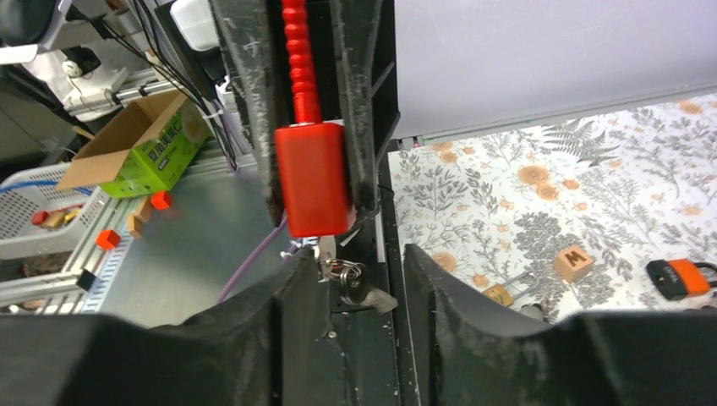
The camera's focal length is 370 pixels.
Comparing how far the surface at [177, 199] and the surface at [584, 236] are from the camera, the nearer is the surface at [584, 236].
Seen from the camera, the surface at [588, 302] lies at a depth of 0.433 metres.
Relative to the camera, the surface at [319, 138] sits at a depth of 0.096 metres.
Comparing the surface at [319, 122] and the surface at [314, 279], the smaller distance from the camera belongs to the surface at [319, 122].
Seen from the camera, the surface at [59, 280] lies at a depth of 0.606 metres.
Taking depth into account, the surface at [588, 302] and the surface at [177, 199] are 0.712 metres apart.
